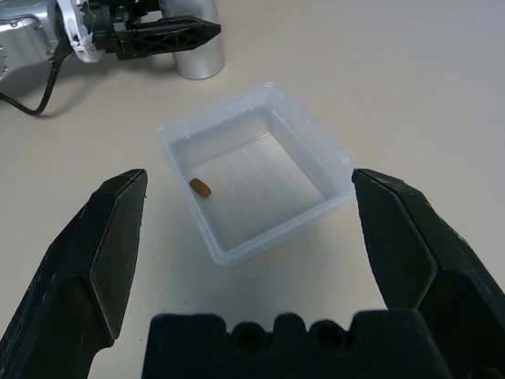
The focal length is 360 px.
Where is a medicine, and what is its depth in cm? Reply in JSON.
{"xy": [200, 187], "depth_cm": 29.7}
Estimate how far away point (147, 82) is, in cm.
41.0
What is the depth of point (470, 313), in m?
0.071
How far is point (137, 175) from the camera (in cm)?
11.6
